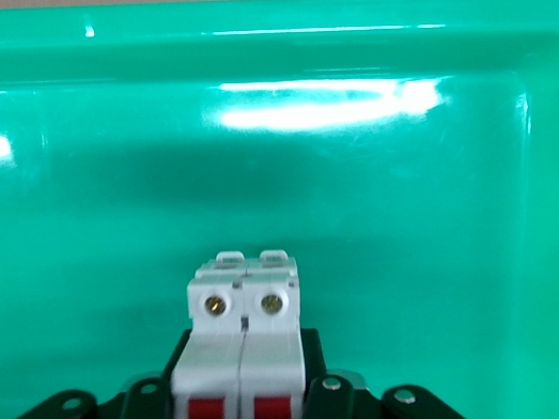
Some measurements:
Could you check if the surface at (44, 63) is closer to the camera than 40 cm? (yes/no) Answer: yes
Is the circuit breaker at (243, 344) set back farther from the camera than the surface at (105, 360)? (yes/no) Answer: no
